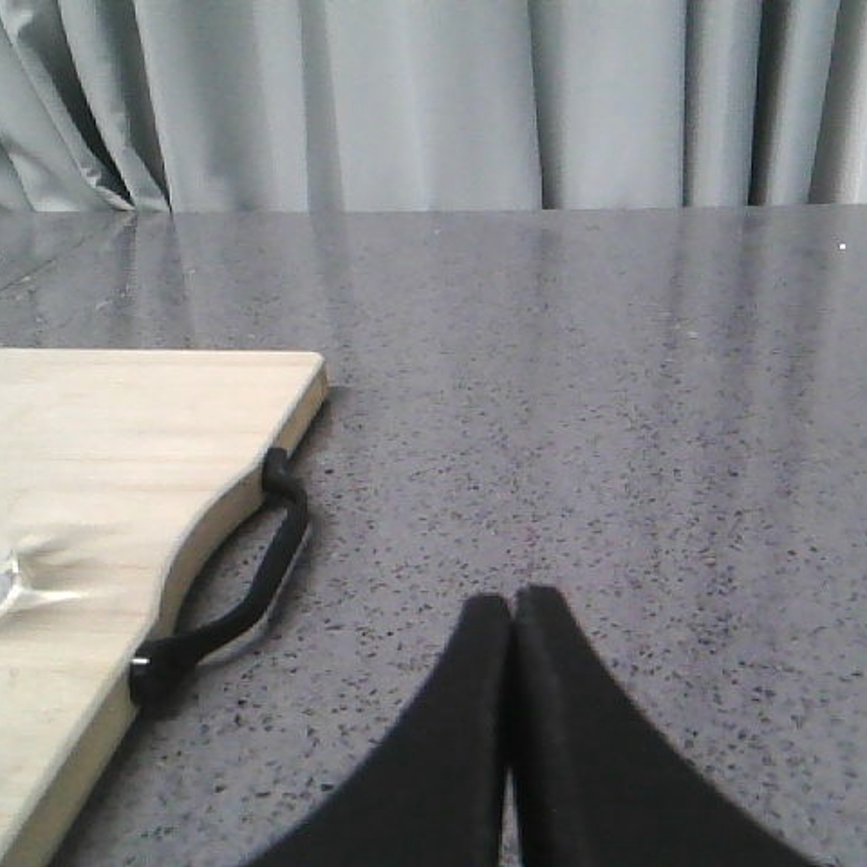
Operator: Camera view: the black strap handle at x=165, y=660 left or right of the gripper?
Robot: The answer is left.
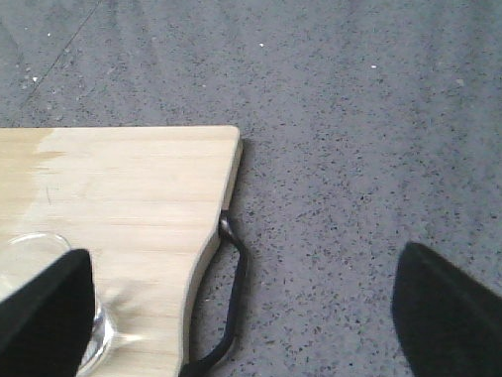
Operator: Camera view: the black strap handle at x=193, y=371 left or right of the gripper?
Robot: The answer is left.
